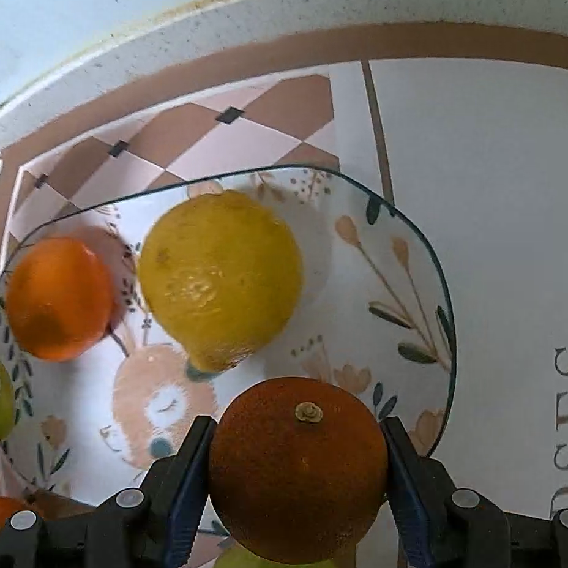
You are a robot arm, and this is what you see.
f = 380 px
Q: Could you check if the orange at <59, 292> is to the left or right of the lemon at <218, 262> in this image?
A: left
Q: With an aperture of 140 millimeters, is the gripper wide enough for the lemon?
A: yes
